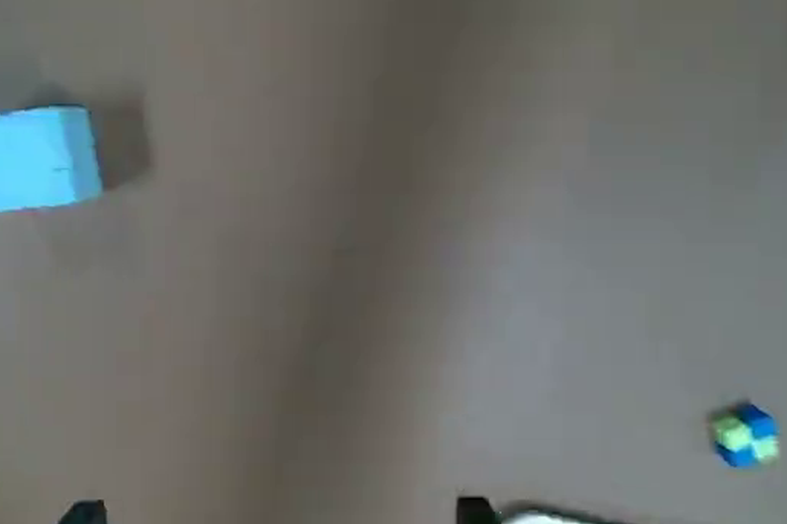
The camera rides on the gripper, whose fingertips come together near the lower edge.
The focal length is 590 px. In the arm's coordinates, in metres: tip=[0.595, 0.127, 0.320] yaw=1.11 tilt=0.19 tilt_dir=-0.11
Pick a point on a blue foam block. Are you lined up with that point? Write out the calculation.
Blue foam block: pixel (31, 156)
Where the gripper would land: (283, 249)
Offset right in the picture ~ -0.156 m
Offset up in the picture ~ 0.076 m
Picture right, in the arm's axes = (cos(yaw), sin(yaw)) = (cos(1.11), sin(1.11)) = (0.445, 0.896)
Picture up, in the arm's axes = (-sin(yaw), cos(yaw)) = (-0.896, 0.445)
Move = offset right * picture right + offset up * picture up = -0.156 * (0.445, 0.896) + 0.076 * (-0.896, 0.445) = (-0.138, -0.106) m
Target = tip + move = (0.595, 0.127) + (-0.138, -0.106) = (0.457, 0.021) m
Length of the move = sqrt((-0.138)**2 + (-0.106)**2) = 0.174 m
Lined up (within 0.02 m)? 0.174 >= 0.02, so no
